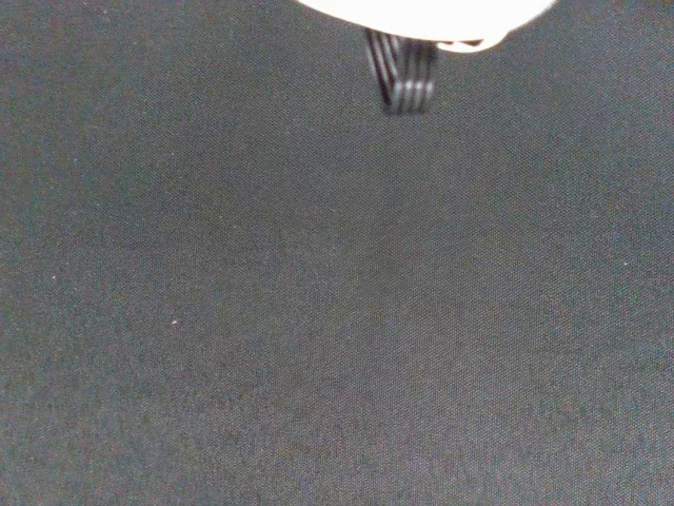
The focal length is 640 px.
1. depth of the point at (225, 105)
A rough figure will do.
~22cm
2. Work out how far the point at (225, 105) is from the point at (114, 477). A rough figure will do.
~13cm
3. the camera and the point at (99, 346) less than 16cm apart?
no
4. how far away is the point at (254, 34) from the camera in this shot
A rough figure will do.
~22cm
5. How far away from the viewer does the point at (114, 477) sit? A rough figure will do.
~22cm
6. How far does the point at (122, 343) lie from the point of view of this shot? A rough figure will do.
~22cm
